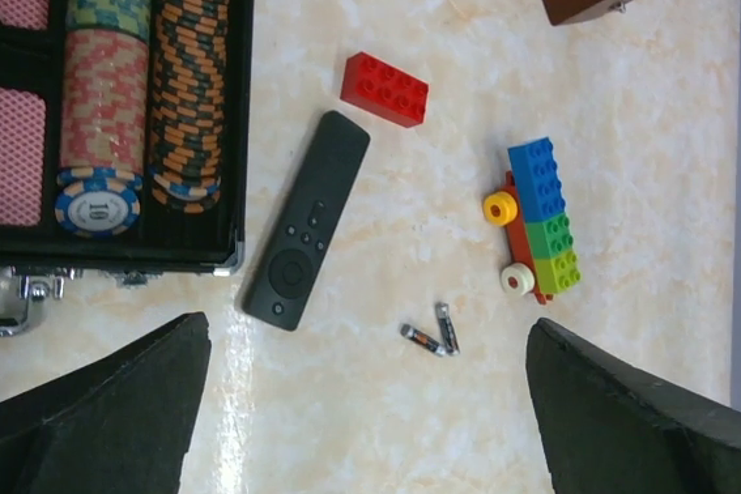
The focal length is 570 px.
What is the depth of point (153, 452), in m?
0.114
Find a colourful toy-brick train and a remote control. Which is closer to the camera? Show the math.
Colourful toy-brick train: at (543, 272), depth ≈ 47.4 cm
Remote control: at (301, 235), depth ≈ 37.0 cm
Depths: 37.0 < 47.4
Answer: remote control
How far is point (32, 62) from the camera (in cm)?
27.8
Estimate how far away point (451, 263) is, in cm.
46.4
